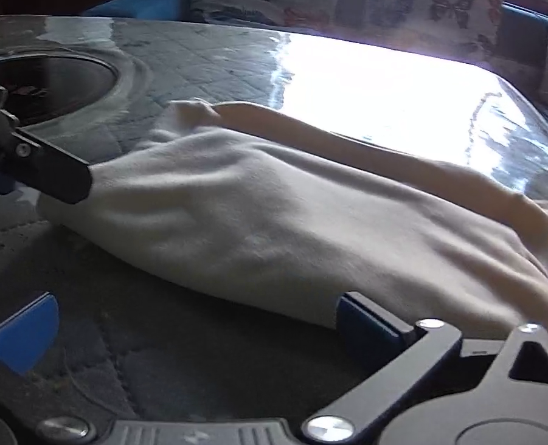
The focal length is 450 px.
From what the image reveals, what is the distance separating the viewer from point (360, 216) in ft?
0.74

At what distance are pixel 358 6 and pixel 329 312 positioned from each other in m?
1.86

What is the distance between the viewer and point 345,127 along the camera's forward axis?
36.9cm

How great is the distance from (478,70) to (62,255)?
638mm

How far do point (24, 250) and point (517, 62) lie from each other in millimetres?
2159

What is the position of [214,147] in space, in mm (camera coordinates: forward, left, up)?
(254, 34, 43)

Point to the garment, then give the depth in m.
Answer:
(287, 216), 0.209 m

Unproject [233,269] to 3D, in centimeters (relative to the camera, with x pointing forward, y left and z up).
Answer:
(18.8, 1.7, -2.0)

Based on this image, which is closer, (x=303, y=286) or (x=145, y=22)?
(x=303, y=286)

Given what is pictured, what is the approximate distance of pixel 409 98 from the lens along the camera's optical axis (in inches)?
17.87

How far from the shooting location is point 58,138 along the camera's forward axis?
304mm

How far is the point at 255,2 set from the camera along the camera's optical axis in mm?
1678

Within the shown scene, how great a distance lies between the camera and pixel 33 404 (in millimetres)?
57

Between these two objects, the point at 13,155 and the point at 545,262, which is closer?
the point at 13,155

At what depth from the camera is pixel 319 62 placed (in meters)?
0.53

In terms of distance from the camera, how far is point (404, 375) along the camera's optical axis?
3.07 inches

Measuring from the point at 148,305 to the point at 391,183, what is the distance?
15.1 cm

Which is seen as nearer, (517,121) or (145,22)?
(517,121)
